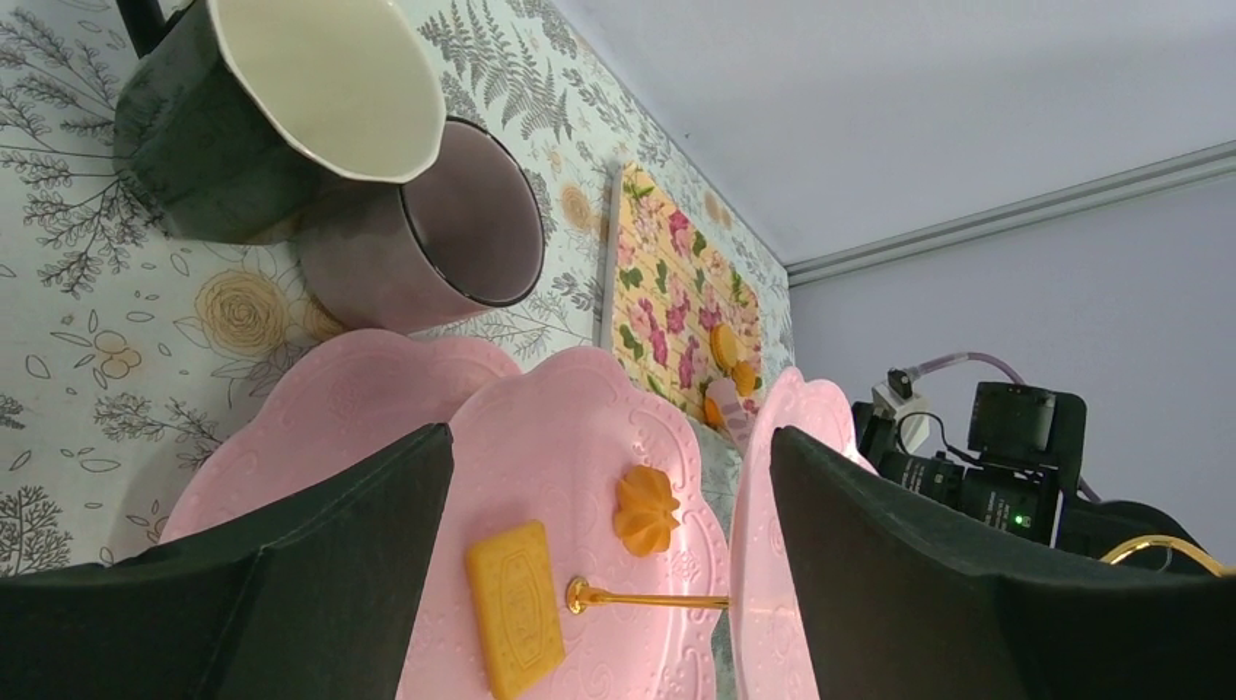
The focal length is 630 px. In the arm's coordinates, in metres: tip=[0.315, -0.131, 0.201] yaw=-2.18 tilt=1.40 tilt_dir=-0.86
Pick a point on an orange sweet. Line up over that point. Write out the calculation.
Orange sweet: at (646, 524)
Going straight down, the gripper lands at: (226, 507)
Gap right in the image ≈ 0.131 m
Gap up in the image ≈ 0.000 m
Image right, in the arm's axes = (cos(yaw), sin(yaw)) = (cos(-2.18), sin(-2.18)) = (-0.572, -0.820)
Image up, in the arm's axes = (-sin(yaw), cos(yaw)) = (0.820, -0.572)
Move = gap right * image right + gap up * image up = 0.131 * (-0.572, -0.820) + 0.000 * (0.820, -0.572) = (-0.075, -0.107) m
Goal = tip + move = (0.315, -0.131) + (-0.075, -0.107) = (0.240, -0.238) m
Length of the move = sqrt((-0.075)^2 + (-0.107)^2) = 0.131 m
Lined up before the move (within 0.02 m)? 0.131 >= 0.02, so no
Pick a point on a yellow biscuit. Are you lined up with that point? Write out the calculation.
Yellow biscuit: at (507, 557)
Going straight down, the gripper lands at: (226, 507)
Gap right in the image ≈ 0.050 m
Gap up in the image ≈ -0.021 m
Image right, in the arm's axes = (cos(yaw), sin(yaw)) = (cos(-2.18), sin(-2.18)) = (-0.572, -0.820)
Image up, in the arm's axes = (-sin(yaw), cos(yaw)) = (0.820, -0.572)
Move = gap right * image right + gap up * image up = 0.050 * (-0.572, -0.820) + (-0.021) * (0.820, -0.572) = (-0.046, -0.029) m
Goal = tip + move = (0.315, -0.131) + (-0.046, -0.029) = (0.269, -0.160) m
Length of the move = sqrt((-0.046)^2 + (-0.029)^2) = 0.054 m
Lined up (within 0.02 m)? 0.054 >= 0.02, so no
